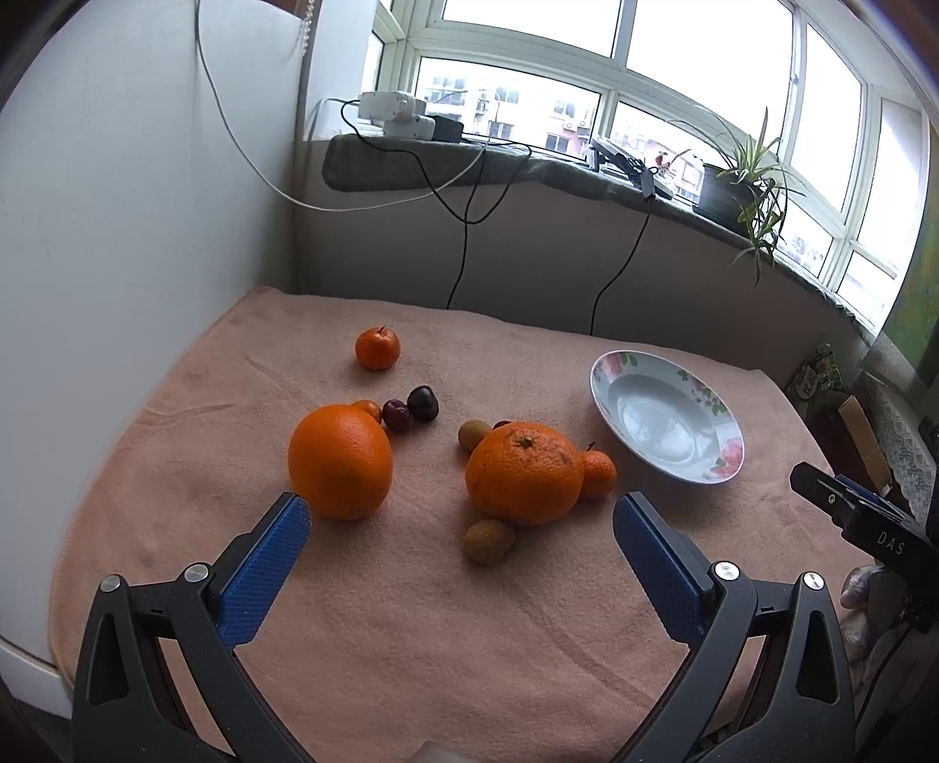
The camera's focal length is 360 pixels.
Which way would a fan aimed from the big rough mandarin located at column 524, row 472 at the smooth orange located at column 340, row 460 push the air, right or left as seen by the camera? left
Which of the smooth orange located at column 340, row 460 or the brown longan-like fruit located at column 489, row 542 would a right-to-left scan of the image pass over second? the smooth orange
Were the wrist camera rolled upside down about its lens axis, would the small mandarin located at column 598, row 474 show up to the right or left of the lone mandarin located at column 377, row 348? left
If the arm drove the camera straight at either of the lone mandarin located at column 377, row 348 or the big rough mandarin located at column 524, row 472 at the same speed, which would leave less time to stop before impact? the big rough mandarin
